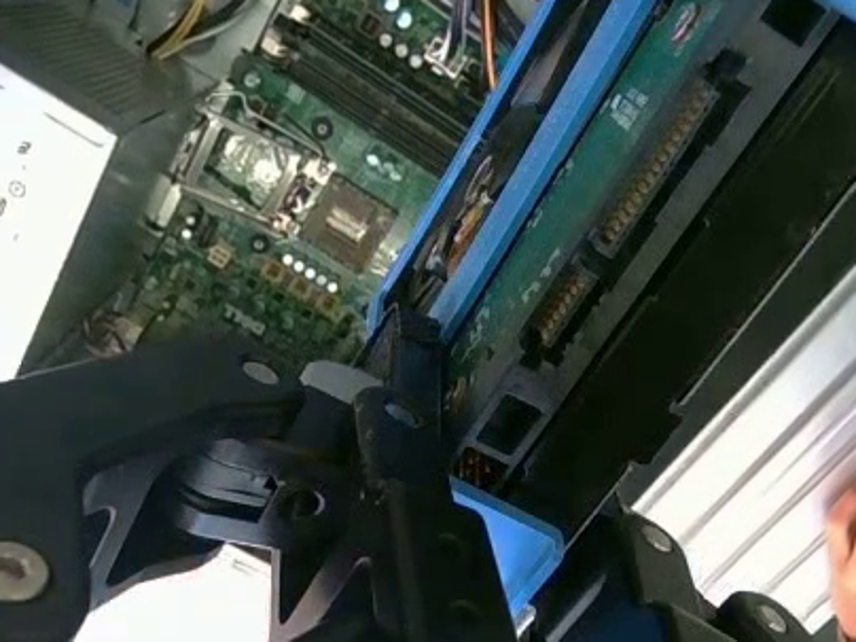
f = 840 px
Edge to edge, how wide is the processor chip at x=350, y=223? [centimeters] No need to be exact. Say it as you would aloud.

Four centimetres

